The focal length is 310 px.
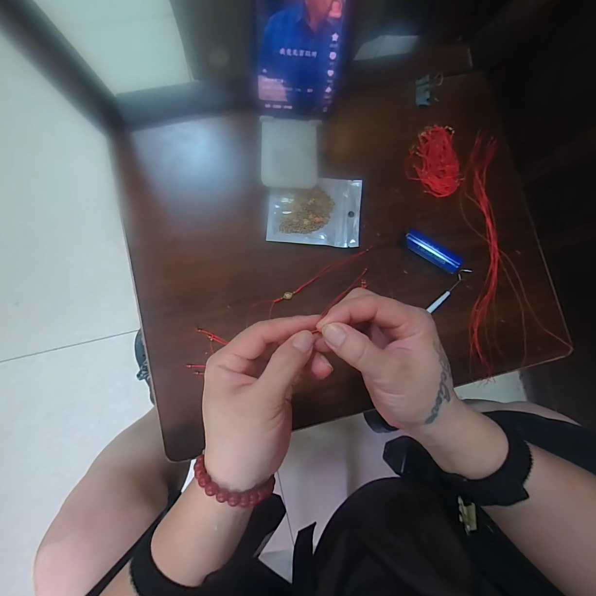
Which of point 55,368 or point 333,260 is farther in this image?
point 55,368

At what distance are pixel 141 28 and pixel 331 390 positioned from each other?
0.780 meters

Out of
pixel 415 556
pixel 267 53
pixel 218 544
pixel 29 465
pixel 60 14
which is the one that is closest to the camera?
pixel 218 544

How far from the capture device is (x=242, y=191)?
359 millimetres

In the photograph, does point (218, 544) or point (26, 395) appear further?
point (26, 395)

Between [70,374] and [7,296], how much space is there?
0.231 meters

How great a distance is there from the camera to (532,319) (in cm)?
36.5

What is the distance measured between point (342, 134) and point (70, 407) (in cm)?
80.2

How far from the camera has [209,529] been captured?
0.196m

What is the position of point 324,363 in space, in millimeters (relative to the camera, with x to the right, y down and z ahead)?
(19, 47, 218)

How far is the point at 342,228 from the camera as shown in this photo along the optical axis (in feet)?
1.191

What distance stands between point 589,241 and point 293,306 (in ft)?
1.877

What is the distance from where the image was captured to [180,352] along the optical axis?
1.095 ft

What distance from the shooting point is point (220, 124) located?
367 mm

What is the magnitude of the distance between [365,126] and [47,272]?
0.767m

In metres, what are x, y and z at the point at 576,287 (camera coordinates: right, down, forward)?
(0.525, -0.020, 0.576)

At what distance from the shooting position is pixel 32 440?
691 millimetres

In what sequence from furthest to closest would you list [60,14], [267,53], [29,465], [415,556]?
1. [29,465]
2. [60,14]
3. [415,556]
4. [267,53]

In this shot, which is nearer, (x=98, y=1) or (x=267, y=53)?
(x=267, y=53)

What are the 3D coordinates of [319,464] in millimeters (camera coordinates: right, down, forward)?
(51, 401, 736)

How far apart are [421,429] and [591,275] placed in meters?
0.554

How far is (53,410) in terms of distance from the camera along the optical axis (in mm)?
699

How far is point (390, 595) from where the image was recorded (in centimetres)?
34.5
